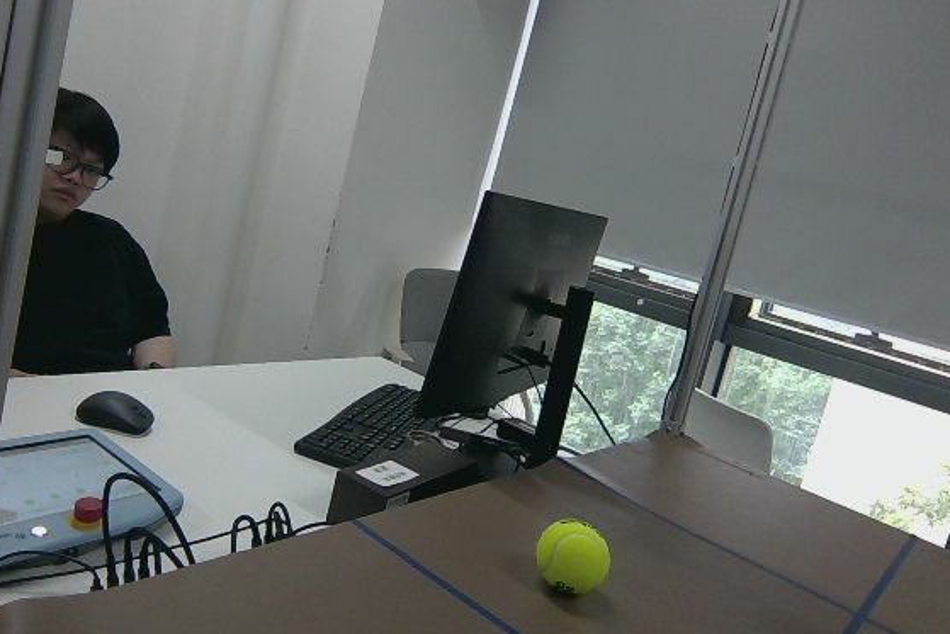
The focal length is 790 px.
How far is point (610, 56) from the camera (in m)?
2.80
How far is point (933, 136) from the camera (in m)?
2.24
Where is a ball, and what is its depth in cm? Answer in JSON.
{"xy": [571, 551], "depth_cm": 73.2}
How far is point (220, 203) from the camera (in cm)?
259.2
